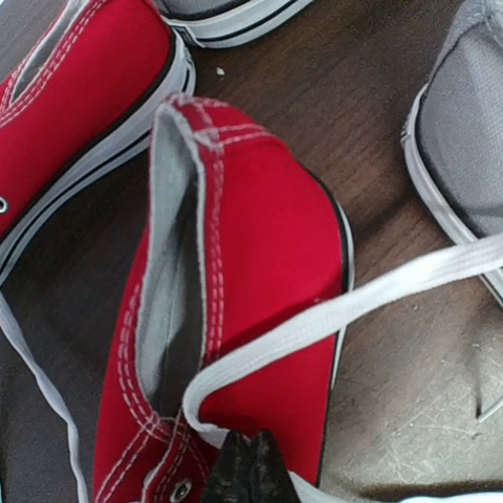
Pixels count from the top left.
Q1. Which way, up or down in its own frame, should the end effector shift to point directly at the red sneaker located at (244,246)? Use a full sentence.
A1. To aim directly at the red sneaker located at (244,246), the end effector must shift, in its own frame, up.

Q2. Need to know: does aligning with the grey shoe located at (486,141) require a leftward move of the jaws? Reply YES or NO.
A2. NO

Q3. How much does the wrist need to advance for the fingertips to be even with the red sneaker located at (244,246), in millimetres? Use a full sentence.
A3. The approach depth from the fingertips to the red sneaker located at (244,246) is about 15 mm.

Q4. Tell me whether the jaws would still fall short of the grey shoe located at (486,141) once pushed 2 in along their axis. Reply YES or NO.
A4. NO

